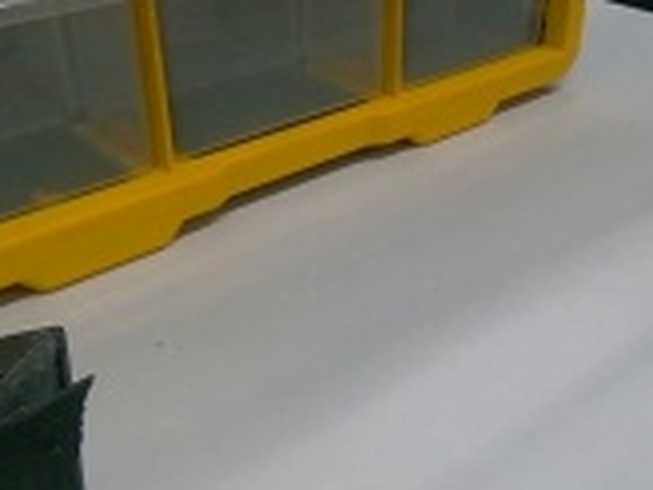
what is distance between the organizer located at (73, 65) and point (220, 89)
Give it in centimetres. 6.2 centimetres.
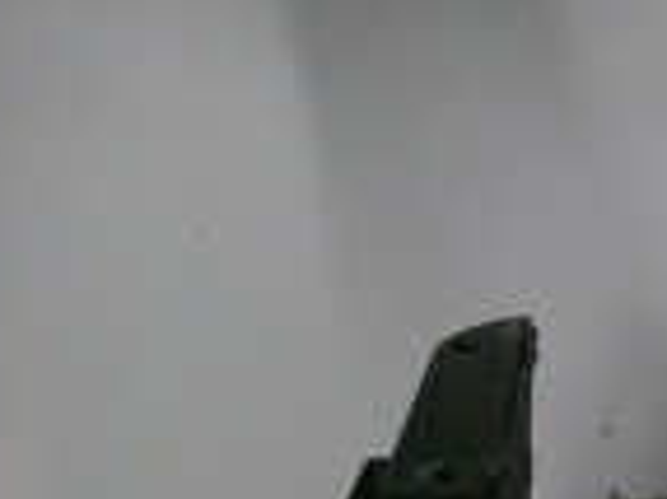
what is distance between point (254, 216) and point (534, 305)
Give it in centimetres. 4.9 centimetres.
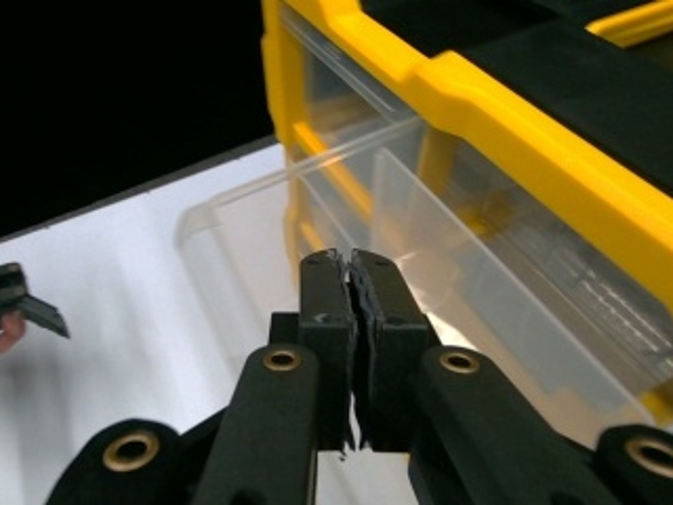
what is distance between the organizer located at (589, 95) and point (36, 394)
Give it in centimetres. 47.2 centimetres.
